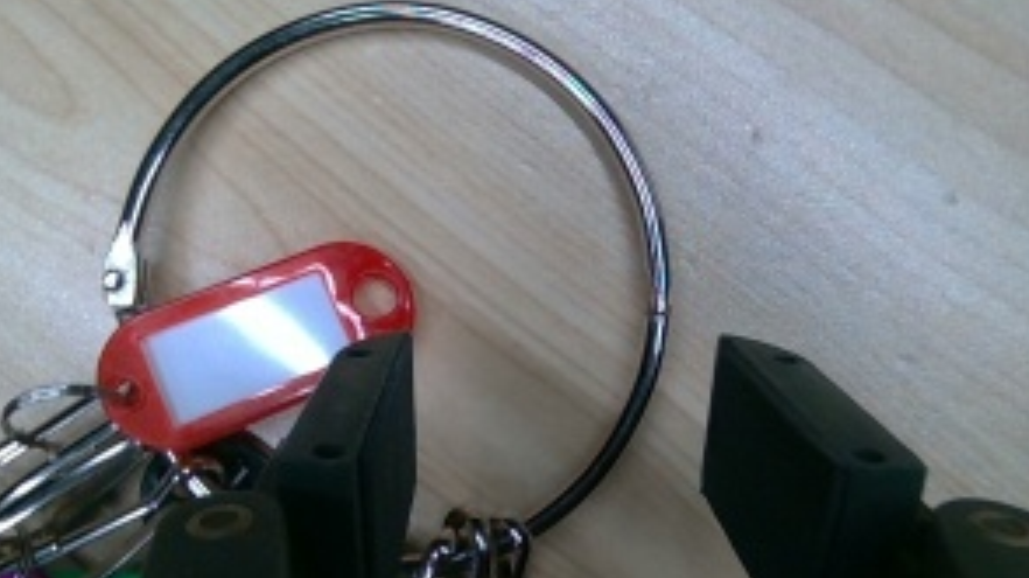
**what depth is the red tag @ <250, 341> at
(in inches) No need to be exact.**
4 inches

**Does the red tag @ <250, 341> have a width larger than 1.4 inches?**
no

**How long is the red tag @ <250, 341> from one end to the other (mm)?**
46 millimetres

